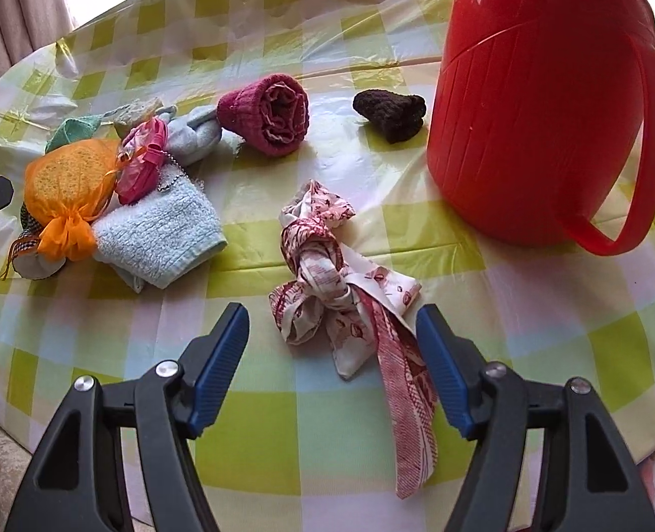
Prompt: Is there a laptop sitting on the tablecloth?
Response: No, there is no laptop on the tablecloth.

Prompt: Range to pixel (161,73)? Use a full sentence.
Response: From the look of it, pixel (161,73) is 14 inches from the camera.

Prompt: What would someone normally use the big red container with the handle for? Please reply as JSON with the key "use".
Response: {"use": "holding and pouring liquids"}

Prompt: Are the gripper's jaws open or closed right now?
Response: The gripper is open.

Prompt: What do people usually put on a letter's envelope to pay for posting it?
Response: A postage stamp

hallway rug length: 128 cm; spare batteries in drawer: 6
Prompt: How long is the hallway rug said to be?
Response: The hallway rug is 128 cm long.

